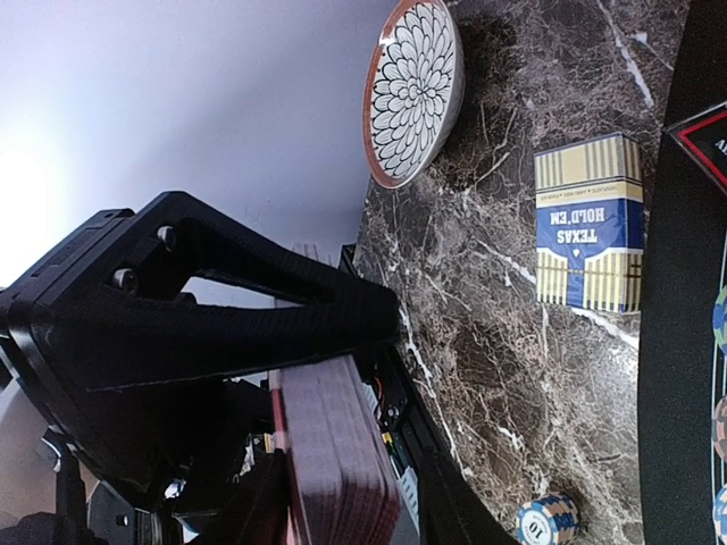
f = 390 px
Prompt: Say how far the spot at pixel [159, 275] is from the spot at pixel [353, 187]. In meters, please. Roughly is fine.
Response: 0.52 m

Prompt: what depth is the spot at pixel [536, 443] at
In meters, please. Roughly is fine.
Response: 0.23 m

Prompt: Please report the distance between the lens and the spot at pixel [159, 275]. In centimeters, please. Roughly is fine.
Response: 9 cm

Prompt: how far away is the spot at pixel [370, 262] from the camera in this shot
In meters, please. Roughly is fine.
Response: 0.53 m

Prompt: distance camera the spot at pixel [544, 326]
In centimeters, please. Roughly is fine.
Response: 23 cm

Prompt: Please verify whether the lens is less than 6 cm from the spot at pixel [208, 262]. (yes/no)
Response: no

